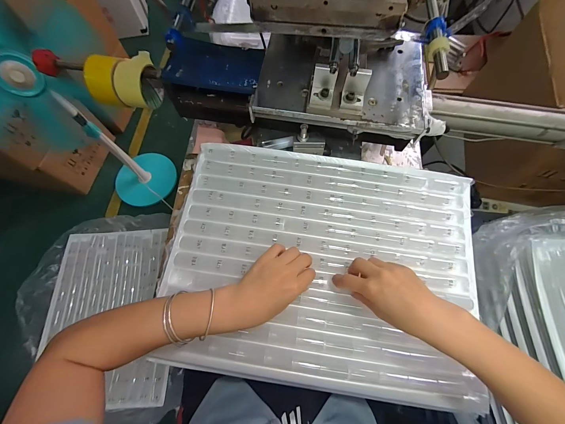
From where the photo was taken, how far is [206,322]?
10.54 inches

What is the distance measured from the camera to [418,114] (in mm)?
357

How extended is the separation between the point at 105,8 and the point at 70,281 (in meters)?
1.499

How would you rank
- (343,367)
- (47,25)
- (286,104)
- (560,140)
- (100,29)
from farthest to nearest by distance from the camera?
(100,29)
(47,25)
(560,140)
(286,104)
(343,367)

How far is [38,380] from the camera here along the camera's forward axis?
227 millimetres

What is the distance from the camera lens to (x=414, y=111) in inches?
14.10

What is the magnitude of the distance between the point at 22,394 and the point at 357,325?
0.358 meters

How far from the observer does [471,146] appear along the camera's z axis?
2.791 ft

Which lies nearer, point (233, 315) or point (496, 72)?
point (233, 315)

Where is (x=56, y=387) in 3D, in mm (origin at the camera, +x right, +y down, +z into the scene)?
(-211, 163, 229)

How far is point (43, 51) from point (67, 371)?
1.817 ft

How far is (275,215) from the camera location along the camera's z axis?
394 millimetres

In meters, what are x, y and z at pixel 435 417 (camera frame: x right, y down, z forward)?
(0.444, 0.599, 0.714)

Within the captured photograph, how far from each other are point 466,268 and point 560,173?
55.6cm

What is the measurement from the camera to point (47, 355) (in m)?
0.241

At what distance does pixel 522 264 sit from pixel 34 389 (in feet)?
2.382

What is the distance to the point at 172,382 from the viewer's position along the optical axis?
63.6 cm

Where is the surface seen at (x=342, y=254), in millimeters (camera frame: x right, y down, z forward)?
(91, 64, 376)

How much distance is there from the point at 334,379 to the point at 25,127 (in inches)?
47.45

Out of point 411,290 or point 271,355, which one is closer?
point 411,290

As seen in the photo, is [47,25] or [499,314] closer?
[499,314]

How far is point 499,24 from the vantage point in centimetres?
106.7

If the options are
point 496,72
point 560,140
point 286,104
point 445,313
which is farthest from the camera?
point 496,72
